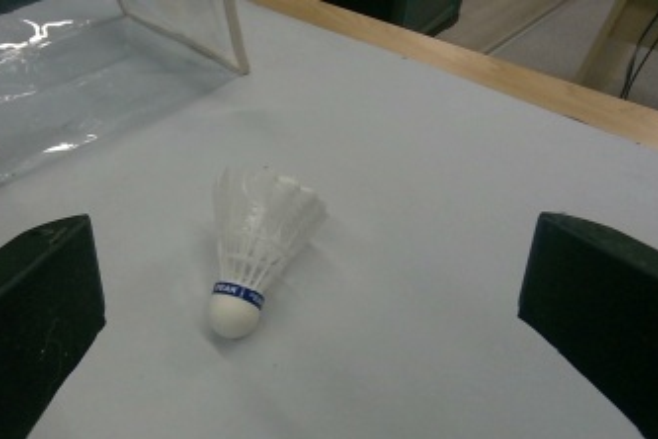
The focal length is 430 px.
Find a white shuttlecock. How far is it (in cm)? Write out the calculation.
Position in the image: (257, 250)
Endpoints: (210, 295), (285, 177)
Span in the image = sqrt((285 - 210)^2 + (295 - 177)^2) = 140 px
Real span: about 6.9 cm
Distance from the camera = focal length * real span / span in the image = 430 * 6.9 / 140 = 21.2 cm
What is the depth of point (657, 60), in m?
1.603
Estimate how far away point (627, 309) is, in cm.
7.0
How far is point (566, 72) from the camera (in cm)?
174.6
